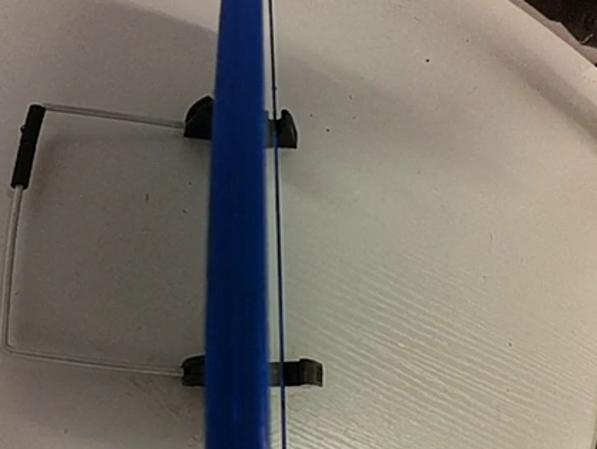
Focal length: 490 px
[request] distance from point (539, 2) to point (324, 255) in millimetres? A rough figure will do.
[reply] The Euclidean distance from point (539, 2) to point (324, 255) measures 192 mm.
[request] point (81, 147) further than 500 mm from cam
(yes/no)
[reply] no
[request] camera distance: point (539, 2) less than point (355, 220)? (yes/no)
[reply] yes
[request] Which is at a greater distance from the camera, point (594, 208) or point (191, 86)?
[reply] Given point (594, 208) and point (191, 86), the farther one from the lens is point (594, 208).
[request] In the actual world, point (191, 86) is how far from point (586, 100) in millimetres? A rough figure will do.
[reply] The segment joining point (191, 86) and point (586, 100) has a length of 459 mm.
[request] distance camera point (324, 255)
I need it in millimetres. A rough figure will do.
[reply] The camera's distance to point (324, 255) comes out to 301 mm.
